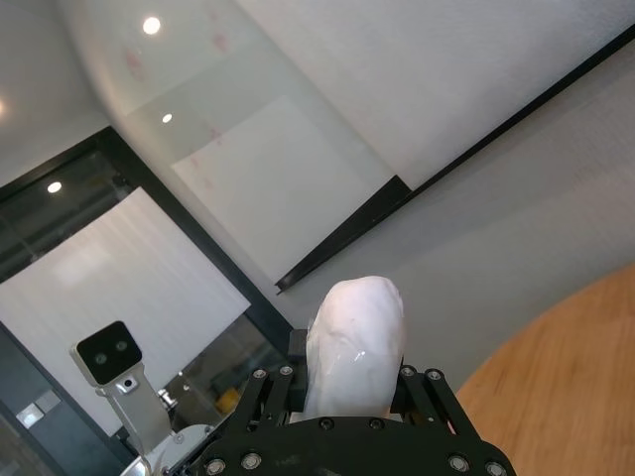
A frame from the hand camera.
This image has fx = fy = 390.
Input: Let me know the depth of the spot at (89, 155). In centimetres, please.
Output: 236.3 centimetres
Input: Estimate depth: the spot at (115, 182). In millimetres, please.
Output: 2362 millimetres
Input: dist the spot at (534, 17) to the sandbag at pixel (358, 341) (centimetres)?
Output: 44.6 centimetres
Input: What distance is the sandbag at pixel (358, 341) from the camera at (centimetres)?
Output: 13.5 centimetres
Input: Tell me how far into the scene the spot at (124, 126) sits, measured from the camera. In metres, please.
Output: 2.085 metres
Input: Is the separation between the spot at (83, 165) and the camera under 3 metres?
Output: yes
